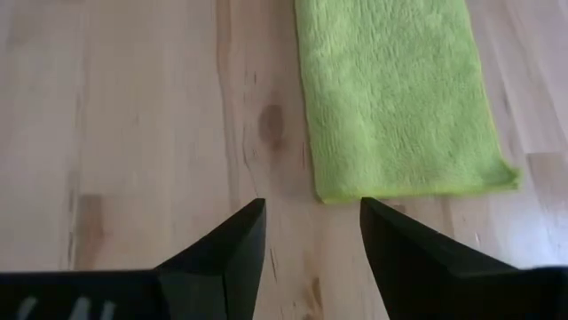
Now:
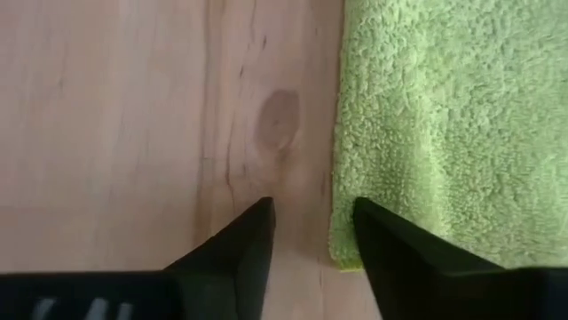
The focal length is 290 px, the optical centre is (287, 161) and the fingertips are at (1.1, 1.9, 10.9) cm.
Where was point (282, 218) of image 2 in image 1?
[282, 180]
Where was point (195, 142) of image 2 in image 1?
[223, 144]
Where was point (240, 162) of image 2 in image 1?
[252, 150]
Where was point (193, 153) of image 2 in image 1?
[222, 150]
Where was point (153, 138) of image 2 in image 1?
[198, 145]
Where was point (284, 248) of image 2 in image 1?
[285, 198]
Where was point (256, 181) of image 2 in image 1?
[263, 160]
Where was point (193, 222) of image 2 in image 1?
[229, 191]
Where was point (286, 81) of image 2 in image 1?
[272, 100]
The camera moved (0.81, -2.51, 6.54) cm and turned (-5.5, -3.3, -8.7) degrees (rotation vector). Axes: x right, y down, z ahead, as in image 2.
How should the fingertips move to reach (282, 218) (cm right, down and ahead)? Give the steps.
Same point in image 1: (282, 180)
Lens distortion: small
Without the rotation = (282, 180) rotated by (5.5, 3.3, 8.7) degrees = (298, 153)
Disparity in y = 153 - 218 = -65 px
Pixels from centre = 153 - 161 = -8 px
Depth = (focal length × move down - pixels from centre × move ahead) / disparity = (290 × (-2.51) - (-8) × 6.54) / (-65) = (-727.9 - (-52.32)) / (-65) = -675.58 / (-65) = 10.4 cm
Right of the camera = (x - centre x) × depth / focal length = (282 - 287) × 10.4 / 290 = -0.2 cm
Down from the camera = (y - centre y) × depth / focal length = (218 - 161) × 10.4 / 290 = 2.0 cm
From the fingertips = (right, down, depth) - fingertips = (-0.2, 2.0, 10.4) - (1.1, 1.9, 10.9) = (-1.3, 0.1, -0.5) cm
Is that point where the fingertips would close? yes
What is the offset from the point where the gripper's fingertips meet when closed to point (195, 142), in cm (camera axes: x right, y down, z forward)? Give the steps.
Same point in image 1: (223, 144)
Lens distortion: small
Without the rotation = (223, 144) rotated by (5.5, 3.3, 8.7) degrees = (245, 108)
Disparity in x = 245 - 195 = 50 px
Pixels from centre = 245 - 287 = -42 px
Depth = (focal length × move right - pixels from centre × move ahead) / disparity = (290 × 0.81 - (-42) × 6.54) / 50 = (234.9 - (-274.68)) / 50 = 509.58 / 50 = 10.2 cm
Right of the camera = (x - centre x) × depth / focal length = (195 - 287) × 10.2 / 290 = -3.2 cm
Down from the camera = (y - centre y) × depth / focal length = (142 - 161) × 10.2 / 290 = -0.7 cm
From the fingertips = (right, down, depth) - fingertips = (-3.2, -0.7, 10.2) - (1.1, 1.9, 10.9) = (-4.3, -2.6, -0.7) cm
Is that point where the fingertips would close? no
